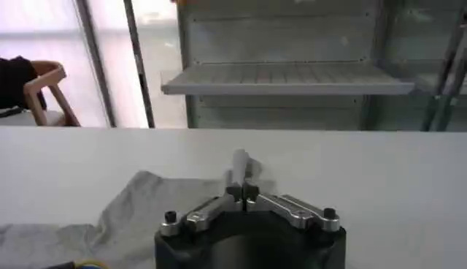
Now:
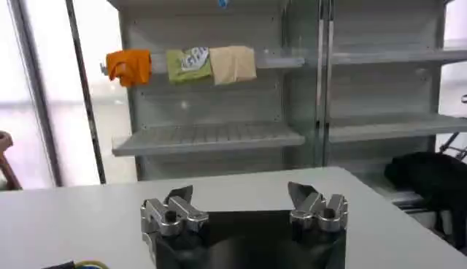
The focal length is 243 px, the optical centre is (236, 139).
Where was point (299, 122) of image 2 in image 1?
[402, 63]
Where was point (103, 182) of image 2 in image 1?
[150, 126]
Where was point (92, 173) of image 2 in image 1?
[141, 113]
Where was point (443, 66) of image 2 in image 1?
out of view
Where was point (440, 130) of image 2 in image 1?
out of view
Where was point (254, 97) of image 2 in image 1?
[336, 28]
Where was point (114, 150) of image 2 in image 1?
[163, 87]
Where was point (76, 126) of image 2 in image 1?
[124, 60]
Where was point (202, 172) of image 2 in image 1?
[260, 120]
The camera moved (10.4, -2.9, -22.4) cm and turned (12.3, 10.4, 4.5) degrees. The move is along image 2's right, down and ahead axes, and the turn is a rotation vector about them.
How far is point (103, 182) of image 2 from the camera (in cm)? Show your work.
In image 1: (150, 126)
Lens distortion: small
Without the rotation = (150, 126) rotated by (-12.3, -10.4, -4.5) degrees = (96, 189)
Parallax in x = 96 − 103 = -7 px, too small to triangulate
Depth ≈ 102.6 cm
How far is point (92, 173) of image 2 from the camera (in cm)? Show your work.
In image 1: (141, 113)
Lens distortion: small
Without the rotation = (141, 113) rotated by (-12.3, -10.4, -4.5) degrees = (85, 176)
Parallax in x = 85 − 92 = -7 px, too small to triangulate
Depth ≈ 176.2 cm
